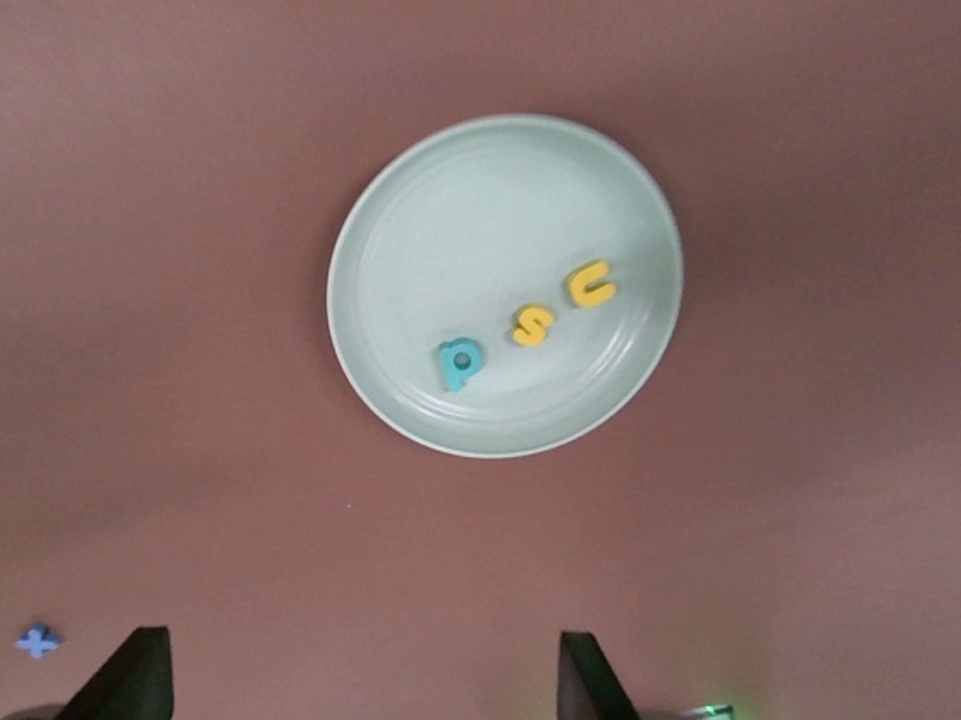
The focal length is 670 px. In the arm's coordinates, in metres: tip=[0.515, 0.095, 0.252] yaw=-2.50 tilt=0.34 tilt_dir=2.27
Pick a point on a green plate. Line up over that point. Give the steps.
Green plate: pixel (428, 179)
Spot straight below the gripper: (382, 317)
Offset right in the picture ≈ 0.027 m
Offset up in the picture ≈ 0.078 m
Picture right, in the arm's axes = (cos(yaw), sin(yaw)) = (cos(-2.50), sin(-2.50)) = (-0.801, -0.598)
Picture up, in the arm's axes = (-sin(yaw), cos(yaw)) = (0.598, -0.801)
Move = offset right × picture right + offset up × picture up = 0.027 × (-0.801, -0.598) + 0.078 × (0.598, -0.801) = (0.025, -0.079) m
Goal = tip + move = (0.515, 0.095) + (0.025, -0.079) = (0.540, 0.016) m
Distance to move = √(0.025² + (-0.079)²) = 0.083 m
Already lined up (within 0.02 m)? 0.083 ≥ 0.02, so no
